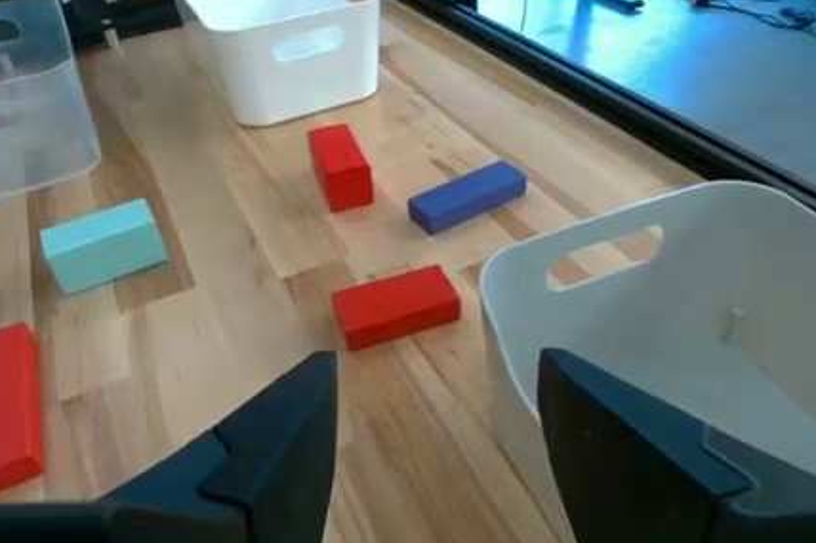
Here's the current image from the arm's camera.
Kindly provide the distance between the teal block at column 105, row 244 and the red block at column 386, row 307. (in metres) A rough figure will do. 0.16
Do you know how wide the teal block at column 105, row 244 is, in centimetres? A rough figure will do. 4
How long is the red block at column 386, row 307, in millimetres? 61
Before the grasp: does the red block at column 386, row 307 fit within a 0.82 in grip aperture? No
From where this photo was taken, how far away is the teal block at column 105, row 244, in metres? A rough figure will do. 0.35
